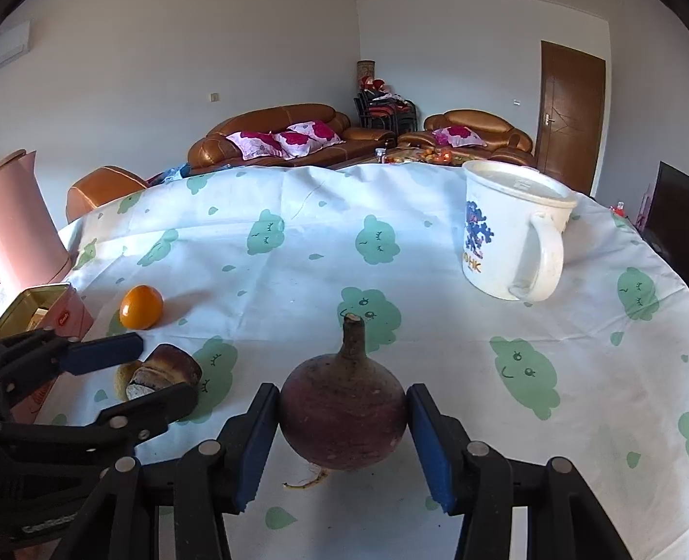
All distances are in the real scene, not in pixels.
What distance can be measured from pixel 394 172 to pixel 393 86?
4348 mm

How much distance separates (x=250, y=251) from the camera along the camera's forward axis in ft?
0.99

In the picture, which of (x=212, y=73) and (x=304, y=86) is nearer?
(x=212, y=73)

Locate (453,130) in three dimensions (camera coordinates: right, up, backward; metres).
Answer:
(1.205, 1.708, -2.902)

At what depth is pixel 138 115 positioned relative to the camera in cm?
178.6

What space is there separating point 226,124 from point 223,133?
0.512 ft

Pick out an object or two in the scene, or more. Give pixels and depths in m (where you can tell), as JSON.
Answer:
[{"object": "dark purple round beet", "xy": [344, 421], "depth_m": 0.091}, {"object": "pink kettle", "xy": [12, 224]}, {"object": "white enamel mug", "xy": [512, 236], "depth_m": 0.189}]

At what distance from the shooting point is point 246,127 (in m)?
2.45

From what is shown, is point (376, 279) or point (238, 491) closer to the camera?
point (238, 491)

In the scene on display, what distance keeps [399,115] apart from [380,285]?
3.95m

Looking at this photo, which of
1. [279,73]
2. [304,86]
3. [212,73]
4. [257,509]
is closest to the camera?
[257,509]

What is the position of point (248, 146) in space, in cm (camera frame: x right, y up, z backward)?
(-77.4, 111.6, -219.1)

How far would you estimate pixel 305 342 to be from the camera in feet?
0.63

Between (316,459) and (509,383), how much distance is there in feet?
0.42

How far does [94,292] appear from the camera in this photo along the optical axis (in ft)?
0.86

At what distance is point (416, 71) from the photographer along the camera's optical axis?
3.35 m

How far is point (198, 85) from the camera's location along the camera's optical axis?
2.12 metres

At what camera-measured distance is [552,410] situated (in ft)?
0.44
